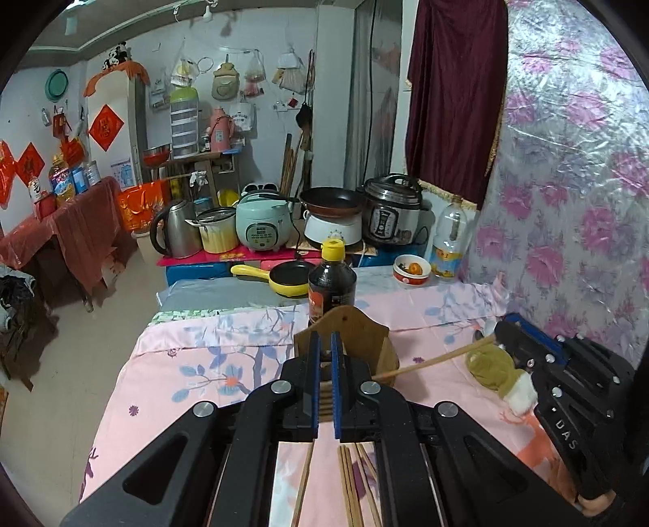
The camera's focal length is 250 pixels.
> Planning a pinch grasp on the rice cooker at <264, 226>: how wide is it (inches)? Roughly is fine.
8
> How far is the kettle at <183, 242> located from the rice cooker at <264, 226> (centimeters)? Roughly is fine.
35
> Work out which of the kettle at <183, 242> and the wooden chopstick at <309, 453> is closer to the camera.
wooden chopstick
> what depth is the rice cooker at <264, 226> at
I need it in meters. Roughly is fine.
0.85
